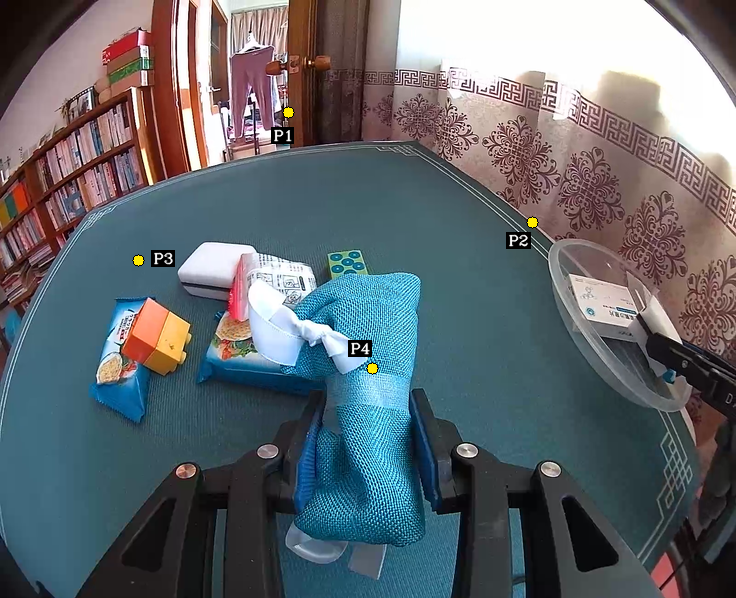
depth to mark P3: 24.4 cm.
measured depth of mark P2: 34.9 cm.
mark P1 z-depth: 58.6 cm.
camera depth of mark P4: 9.8 cm.
